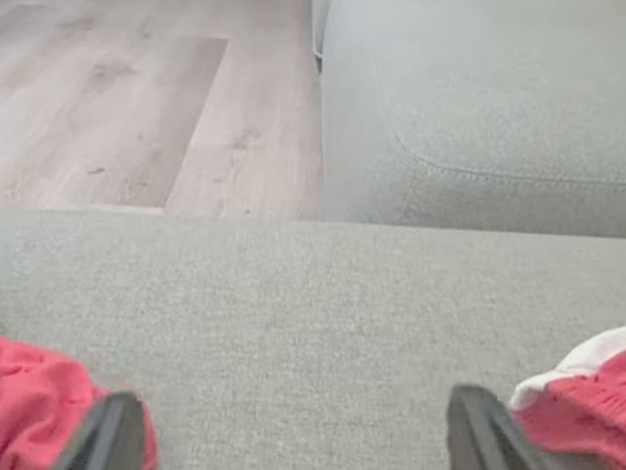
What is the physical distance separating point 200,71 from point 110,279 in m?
1.828

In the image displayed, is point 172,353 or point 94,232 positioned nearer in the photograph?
point 172,353

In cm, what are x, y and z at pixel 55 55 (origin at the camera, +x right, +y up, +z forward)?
(-69.7, 48.1, 218.8)

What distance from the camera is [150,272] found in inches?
15.40

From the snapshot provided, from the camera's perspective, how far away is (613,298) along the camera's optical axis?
0.386 meters

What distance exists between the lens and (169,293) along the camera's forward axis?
0.371m

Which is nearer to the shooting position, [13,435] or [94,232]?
[13,435]

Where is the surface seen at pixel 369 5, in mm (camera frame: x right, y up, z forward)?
(85, 345, 1256)

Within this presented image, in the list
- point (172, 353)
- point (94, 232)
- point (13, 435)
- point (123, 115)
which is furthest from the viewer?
point (123, 115)

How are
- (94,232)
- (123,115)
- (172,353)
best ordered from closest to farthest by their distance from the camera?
(172,353) → (94,232) → (123,115)

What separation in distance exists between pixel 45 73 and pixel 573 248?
6.024ft

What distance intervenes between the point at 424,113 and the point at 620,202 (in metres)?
0.199

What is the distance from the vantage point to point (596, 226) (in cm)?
67.1

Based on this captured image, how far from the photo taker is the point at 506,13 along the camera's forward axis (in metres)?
1.094

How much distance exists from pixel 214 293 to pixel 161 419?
0.099 meters

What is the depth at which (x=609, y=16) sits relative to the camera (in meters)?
1.137

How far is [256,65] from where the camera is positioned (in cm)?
224.2

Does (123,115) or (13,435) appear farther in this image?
(123,115)

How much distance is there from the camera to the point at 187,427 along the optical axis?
279 millimetres

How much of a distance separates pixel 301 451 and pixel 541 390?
0.087 meters

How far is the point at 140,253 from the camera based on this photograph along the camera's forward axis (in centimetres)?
41.5

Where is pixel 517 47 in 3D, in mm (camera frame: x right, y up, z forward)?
(230, 209, 929)

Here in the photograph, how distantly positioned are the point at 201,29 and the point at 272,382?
7.907ft
